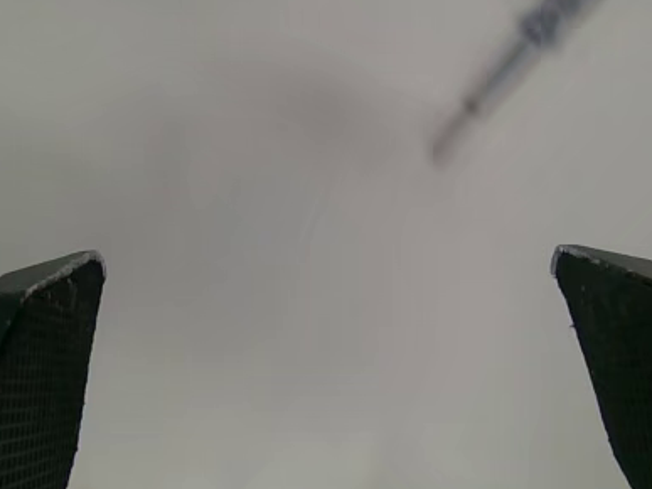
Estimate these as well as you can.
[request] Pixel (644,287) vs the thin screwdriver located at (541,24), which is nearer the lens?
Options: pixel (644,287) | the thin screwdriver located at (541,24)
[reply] pixel (644,287)
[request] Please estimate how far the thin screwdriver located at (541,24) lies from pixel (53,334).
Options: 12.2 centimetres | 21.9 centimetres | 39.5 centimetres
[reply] 21.9 centimetres
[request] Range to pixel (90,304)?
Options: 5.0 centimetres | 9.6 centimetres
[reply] 9.6 centimetres
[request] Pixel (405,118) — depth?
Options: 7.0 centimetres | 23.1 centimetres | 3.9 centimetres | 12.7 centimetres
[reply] 23.1 centimetres
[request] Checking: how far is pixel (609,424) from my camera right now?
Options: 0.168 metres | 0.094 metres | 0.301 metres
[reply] 0.094 metres
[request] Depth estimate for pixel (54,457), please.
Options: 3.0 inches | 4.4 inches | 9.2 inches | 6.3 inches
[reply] 3.0 inches
